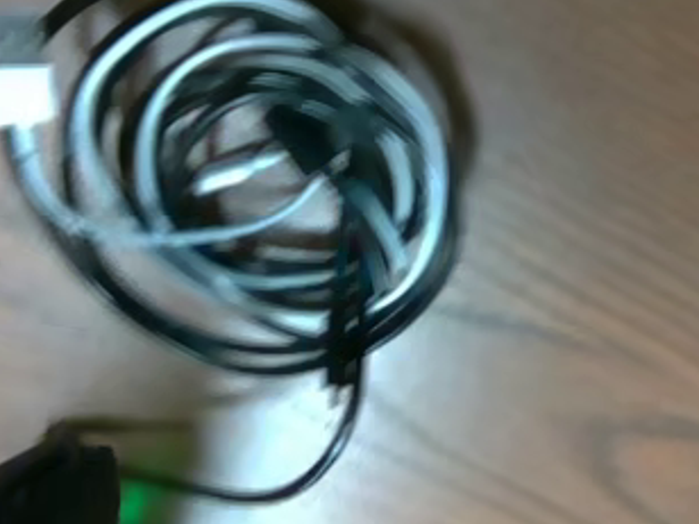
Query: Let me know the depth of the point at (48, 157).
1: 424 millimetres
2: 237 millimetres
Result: 2: 237 millimetres
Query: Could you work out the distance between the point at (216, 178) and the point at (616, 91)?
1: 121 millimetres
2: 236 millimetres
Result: 1: 121 millimetres
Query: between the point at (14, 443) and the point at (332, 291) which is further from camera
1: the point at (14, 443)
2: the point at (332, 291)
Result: 1: the point at (14, 443)
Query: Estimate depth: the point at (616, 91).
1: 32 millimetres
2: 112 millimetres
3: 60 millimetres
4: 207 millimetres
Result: 4: 207 millimetres
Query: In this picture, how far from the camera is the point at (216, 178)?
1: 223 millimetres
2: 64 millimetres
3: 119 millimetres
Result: 1: 223 millimetres
